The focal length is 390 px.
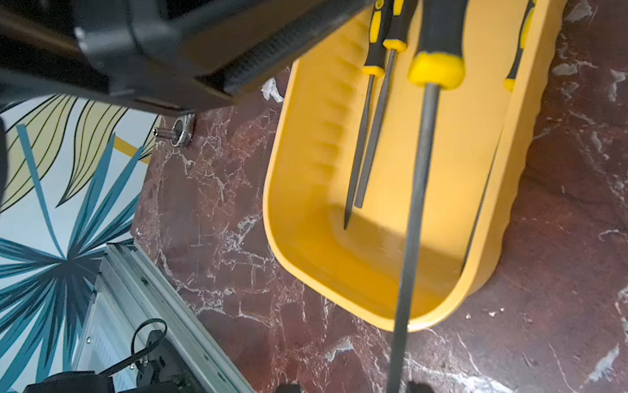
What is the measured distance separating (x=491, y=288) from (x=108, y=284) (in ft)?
1.896

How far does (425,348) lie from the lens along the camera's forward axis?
260mm

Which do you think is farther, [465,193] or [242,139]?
[242,139]

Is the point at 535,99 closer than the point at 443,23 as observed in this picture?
No

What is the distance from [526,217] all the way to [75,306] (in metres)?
0.685

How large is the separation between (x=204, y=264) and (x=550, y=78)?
0.380m

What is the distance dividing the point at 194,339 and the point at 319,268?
0.254m

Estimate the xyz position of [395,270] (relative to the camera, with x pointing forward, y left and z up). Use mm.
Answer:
(271, -58, -47)

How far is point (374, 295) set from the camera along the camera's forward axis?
0.774ft

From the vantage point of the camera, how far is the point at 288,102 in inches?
11.08

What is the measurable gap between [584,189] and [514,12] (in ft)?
0.366

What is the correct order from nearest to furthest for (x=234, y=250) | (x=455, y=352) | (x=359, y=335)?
(x=455, y=352), (x=359, y=335), (x=234, y=250)

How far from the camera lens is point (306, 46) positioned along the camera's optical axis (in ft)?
0.348

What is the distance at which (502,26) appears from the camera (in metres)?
0.238

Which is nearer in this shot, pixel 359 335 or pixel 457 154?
pixel 457 154

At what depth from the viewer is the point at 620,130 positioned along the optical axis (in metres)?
0.193

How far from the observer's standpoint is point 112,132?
0.609 m

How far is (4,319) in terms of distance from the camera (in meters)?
0.609

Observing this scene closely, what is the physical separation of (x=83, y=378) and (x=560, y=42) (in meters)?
0.437

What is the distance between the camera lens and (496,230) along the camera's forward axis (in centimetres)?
19.4

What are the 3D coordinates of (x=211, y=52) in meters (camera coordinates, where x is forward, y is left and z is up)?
(0.077, 0.019, 0.026)

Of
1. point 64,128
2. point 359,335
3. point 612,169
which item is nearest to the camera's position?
point 612,169

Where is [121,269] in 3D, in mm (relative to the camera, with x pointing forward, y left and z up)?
(610, 278, -98)
